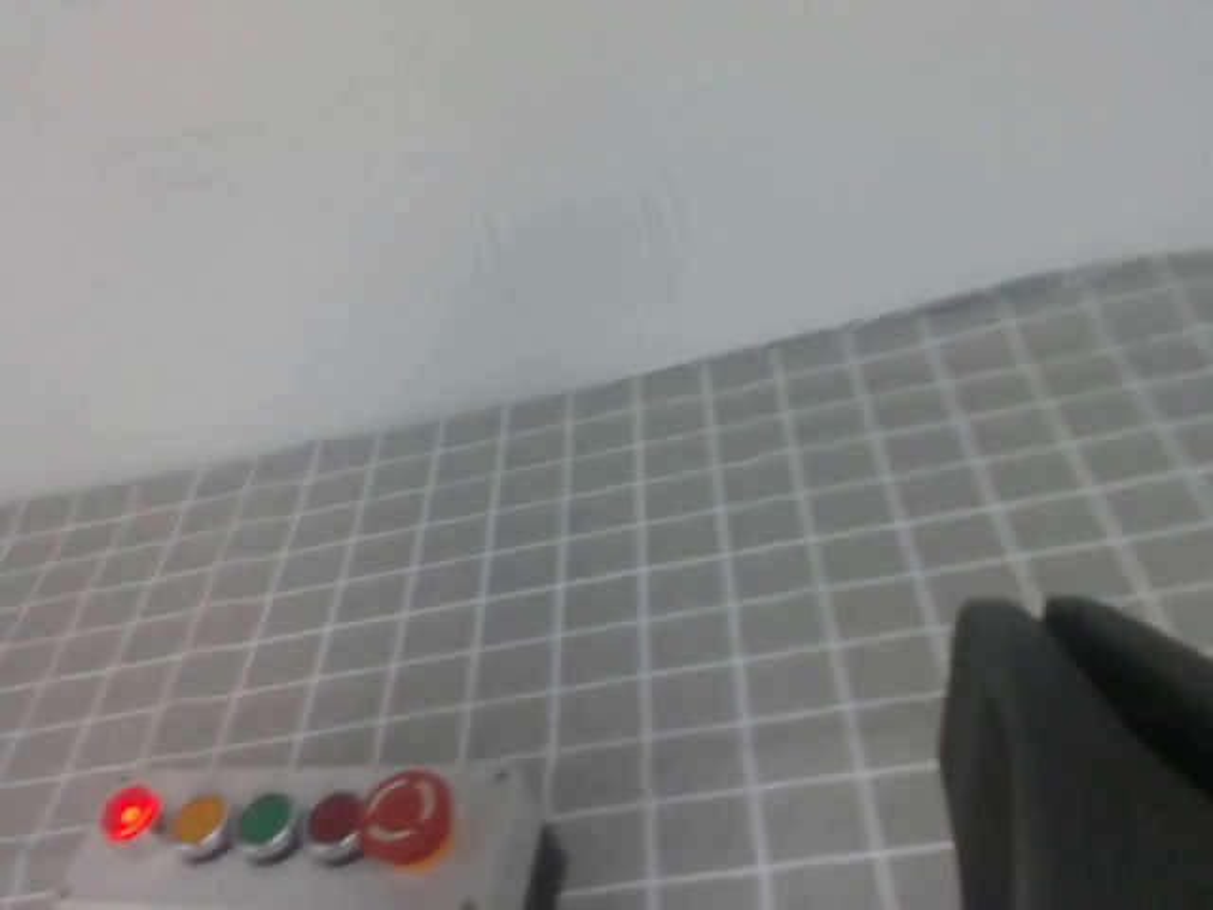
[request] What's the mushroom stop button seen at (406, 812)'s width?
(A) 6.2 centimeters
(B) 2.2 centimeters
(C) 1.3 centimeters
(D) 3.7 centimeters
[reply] (D)
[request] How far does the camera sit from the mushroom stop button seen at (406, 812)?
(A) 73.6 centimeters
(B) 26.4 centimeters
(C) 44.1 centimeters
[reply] (C)
